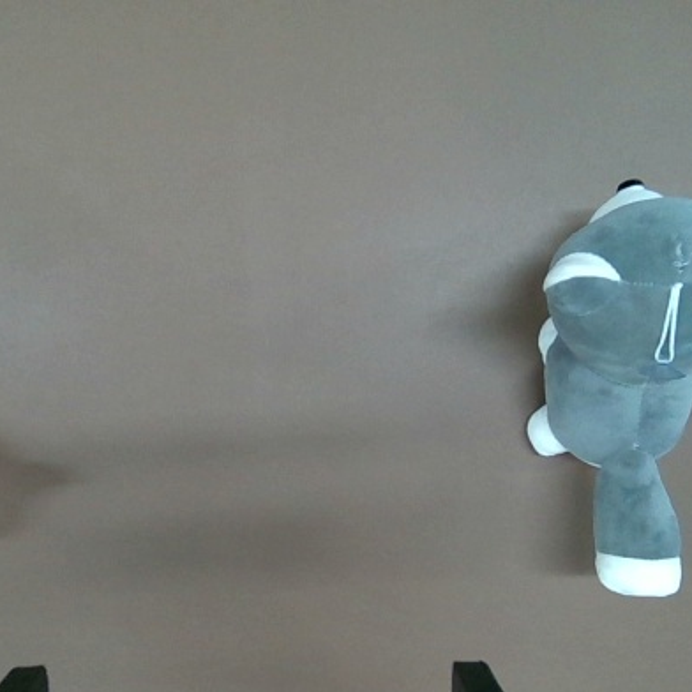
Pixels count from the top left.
Operator: gripper to the toy seen at (659,281): go left or go right?
Robot: Right.
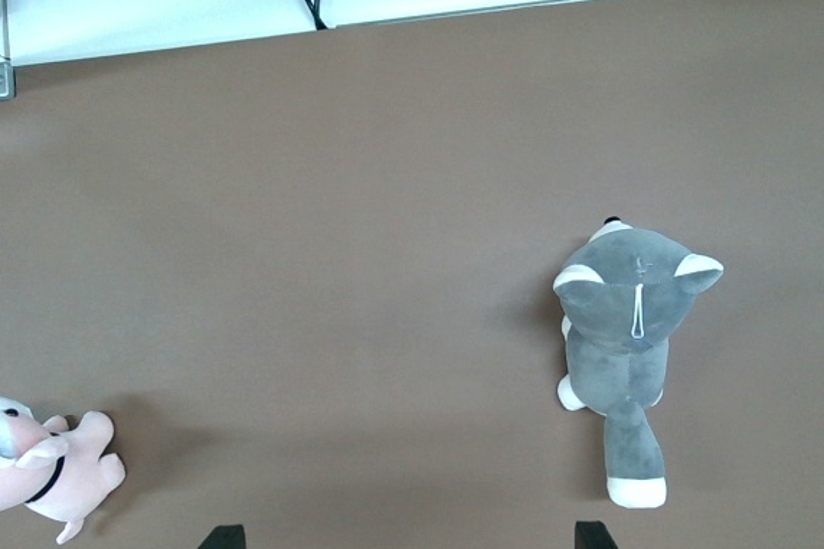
Operator: gripper to the toy seen at (628,287): go left or go right?
Robot: Right.
